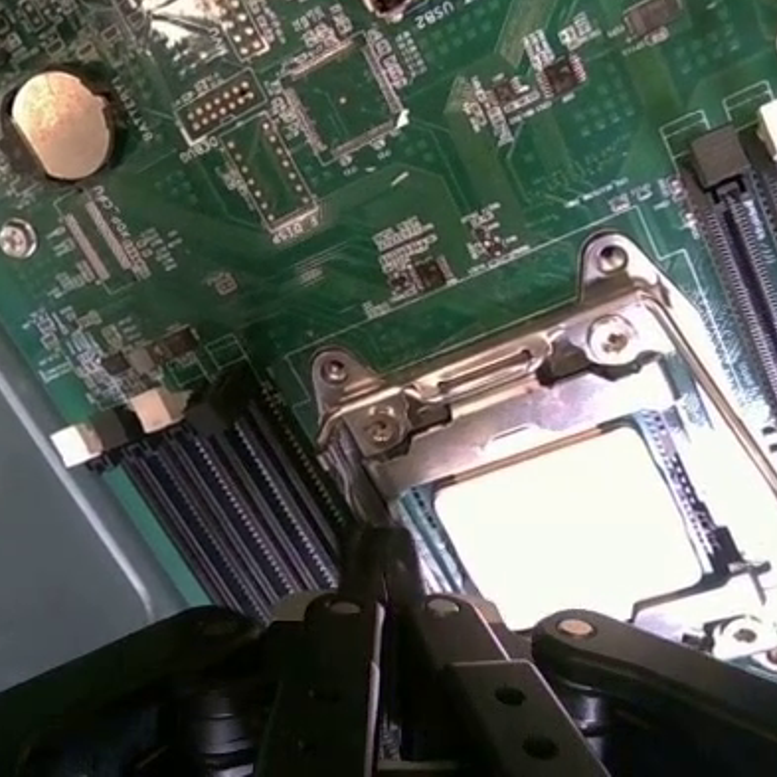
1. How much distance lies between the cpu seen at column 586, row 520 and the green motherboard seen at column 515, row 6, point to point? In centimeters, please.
9.5 cm
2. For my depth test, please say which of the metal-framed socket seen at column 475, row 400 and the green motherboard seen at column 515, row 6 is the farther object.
The metal-framed socket
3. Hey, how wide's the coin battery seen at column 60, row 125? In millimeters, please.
21 mm
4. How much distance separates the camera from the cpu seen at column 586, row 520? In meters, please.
0.150 m
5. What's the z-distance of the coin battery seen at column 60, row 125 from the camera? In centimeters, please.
14.4 cm
